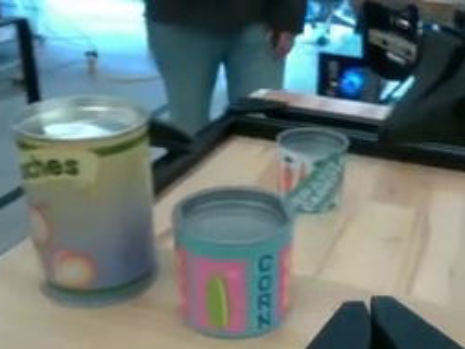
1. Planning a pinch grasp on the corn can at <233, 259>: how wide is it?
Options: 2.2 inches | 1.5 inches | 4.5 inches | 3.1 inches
2.2 inches
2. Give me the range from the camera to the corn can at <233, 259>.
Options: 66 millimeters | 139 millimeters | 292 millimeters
292 millimeters
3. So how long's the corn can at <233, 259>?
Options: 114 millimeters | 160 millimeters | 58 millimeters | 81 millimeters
81 millimeters
